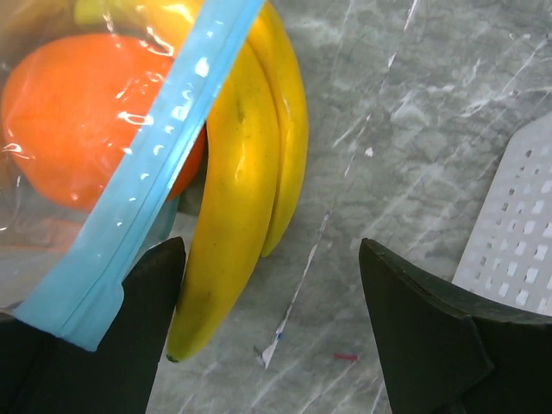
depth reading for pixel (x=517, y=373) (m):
0.05
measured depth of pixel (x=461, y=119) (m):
0.21
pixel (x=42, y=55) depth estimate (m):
0.13
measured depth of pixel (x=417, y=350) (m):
0.08
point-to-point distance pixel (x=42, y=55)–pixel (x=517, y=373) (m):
0.17
